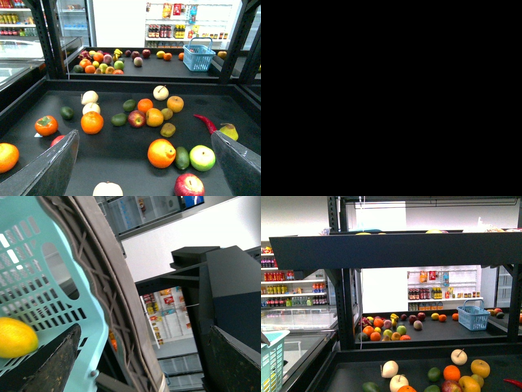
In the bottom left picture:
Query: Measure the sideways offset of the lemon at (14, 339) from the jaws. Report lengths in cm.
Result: Estimate: 19.8cm left.
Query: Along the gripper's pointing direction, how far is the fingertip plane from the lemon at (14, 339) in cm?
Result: Roughly 11.5cm ahead of the tips.
